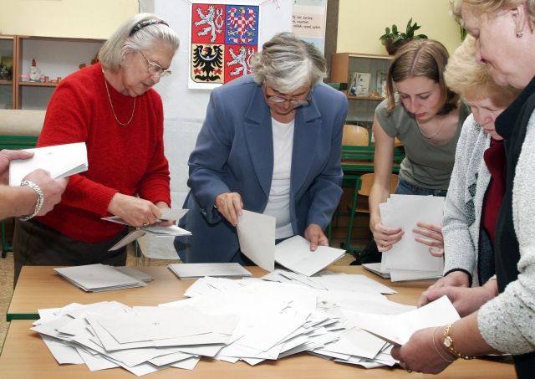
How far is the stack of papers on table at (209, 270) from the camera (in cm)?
223.2
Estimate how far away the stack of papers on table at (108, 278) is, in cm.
205.7
